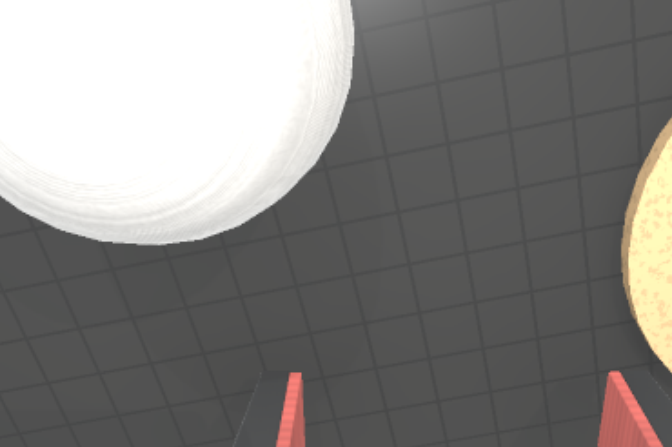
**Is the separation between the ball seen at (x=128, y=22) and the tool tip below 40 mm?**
no

